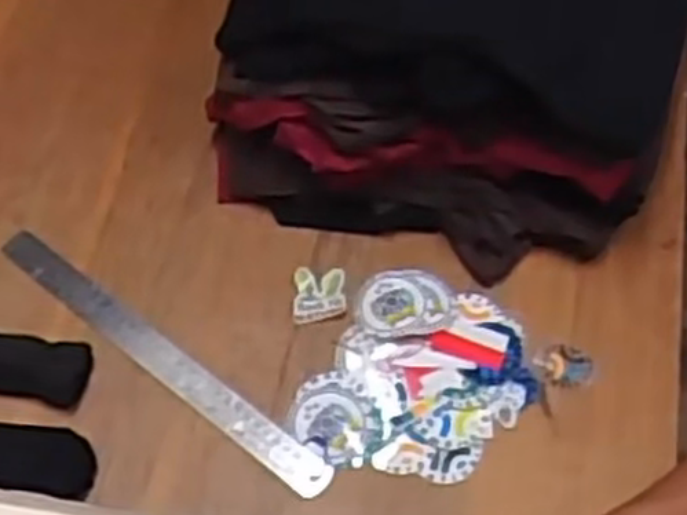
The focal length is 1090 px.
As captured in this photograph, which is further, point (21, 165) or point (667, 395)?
point (21, 165)

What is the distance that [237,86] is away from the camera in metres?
0.851

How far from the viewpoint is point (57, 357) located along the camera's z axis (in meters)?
0.831

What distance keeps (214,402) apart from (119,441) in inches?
2.91

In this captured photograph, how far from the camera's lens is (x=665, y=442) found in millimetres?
817

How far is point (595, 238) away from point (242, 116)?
11.69 inches

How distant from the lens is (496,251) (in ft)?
2.864

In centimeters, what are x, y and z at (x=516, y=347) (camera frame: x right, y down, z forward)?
(13.5, 7.0, 84.3)

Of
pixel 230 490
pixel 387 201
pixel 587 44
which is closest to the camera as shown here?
pixel 230 490

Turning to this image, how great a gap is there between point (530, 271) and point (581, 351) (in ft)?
0.258

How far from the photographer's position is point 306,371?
32.91 inches

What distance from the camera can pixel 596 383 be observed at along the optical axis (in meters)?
0.835

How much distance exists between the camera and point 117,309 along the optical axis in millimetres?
865

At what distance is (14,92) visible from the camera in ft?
3.269

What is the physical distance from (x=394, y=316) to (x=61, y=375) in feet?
0.831

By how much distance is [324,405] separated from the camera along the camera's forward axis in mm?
823

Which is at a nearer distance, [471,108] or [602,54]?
[471,108]

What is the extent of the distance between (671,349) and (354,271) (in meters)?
0.260

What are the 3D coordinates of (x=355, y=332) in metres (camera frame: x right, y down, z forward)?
(0.010, 0.059, 0.854)

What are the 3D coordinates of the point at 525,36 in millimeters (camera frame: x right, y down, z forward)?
(213, -258, 1285)

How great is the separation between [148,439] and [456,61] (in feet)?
1.173

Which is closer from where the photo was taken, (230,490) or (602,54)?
(230,490)

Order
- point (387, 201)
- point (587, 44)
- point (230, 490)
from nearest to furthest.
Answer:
point (230, 490), point (387, 201), point (587, 44)
